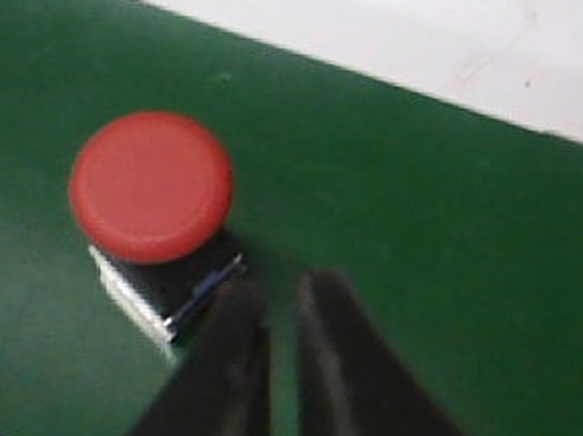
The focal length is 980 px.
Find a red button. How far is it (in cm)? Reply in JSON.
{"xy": [149, 191], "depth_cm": 21.9}
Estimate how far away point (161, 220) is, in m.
0.217
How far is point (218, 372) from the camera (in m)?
0.089
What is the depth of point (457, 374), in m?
0.281
